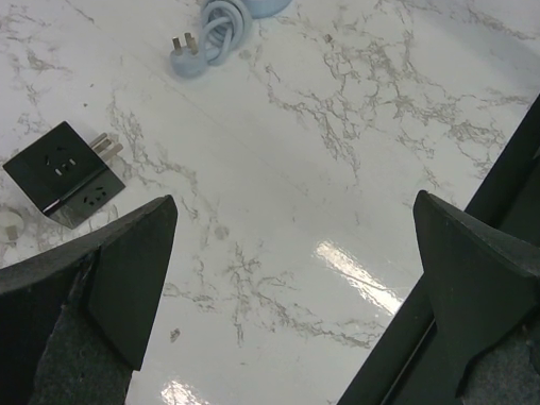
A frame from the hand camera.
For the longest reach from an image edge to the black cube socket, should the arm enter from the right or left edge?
right
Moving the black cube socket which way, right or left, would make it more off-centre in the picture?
left
